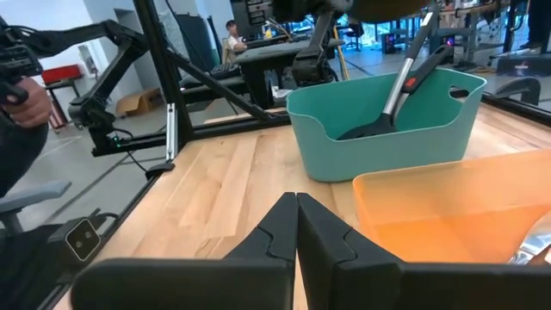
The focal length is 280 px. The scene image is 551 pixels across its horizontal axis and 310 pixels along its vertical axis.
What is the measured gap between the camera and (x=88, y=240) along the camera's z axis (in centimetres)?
37.3

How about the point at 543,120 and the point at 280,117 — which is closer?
the point at 543,120

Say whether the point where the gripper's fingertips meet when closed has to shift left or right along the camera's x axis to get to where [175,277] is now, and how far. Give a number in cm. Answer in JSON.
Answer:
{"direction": "left", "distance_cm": 2.2}

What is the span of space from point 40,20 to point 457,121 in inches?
192.45

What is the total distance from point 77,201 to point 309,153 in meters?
2.553

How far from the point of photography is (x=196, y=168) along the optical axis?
0.583 m

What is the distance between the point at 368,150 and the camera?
1.287 ft

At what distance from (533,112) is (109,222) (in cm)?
77.7

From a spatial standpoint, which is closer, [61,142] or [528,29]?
[528,29]

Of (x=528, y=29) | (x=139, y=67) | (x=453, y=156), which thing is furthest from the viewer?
(x=139, y=67)

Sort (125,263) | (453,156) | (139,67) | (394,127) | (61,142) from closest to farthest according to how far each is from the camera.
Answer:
1. (125,263)
2. (453,156)
3. (394,127)
4. (61,142)
5. (139,67)

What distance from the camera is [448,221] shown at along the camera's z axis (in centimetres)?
31.7

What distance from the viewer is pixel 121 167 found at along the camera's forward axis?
284.2 centimetres

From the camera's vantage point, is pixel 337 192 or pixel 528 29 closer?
pixel 337 192

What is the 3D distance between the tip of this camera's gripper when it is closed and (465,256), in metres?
0.252

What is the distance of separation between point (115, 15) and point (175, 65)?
16.026ft

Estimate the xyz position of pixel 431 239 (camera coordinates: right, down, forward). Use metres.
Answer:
(0.170, 0.089, 0.297)

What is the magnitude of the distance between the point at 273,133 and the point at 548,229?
51.1 centimetres

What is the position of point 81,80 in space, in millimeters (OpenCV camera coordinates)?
(-2691, -1066, 3890)

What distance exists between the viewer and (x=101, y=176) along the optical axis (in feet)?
8.911

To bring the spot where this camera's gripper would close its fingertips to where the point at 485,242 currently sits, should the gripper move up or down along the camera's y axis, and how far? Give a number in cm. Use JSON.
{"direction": "down", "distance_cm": 6.9}

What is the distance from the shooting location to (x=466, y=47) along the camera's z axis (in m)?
3.812

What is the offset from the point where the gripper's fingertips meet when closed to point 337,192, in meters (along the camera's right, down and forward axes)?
(0.083, 0.034, 0.300)

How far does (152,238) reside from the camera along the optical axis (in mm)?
391

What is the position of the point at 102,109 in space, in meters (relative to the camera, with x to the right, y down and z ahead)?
(-0.457, -0.125, 0.742)

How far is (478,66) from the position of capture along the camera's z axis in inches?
140.09

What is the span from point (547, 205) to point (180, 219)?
0.471 metres
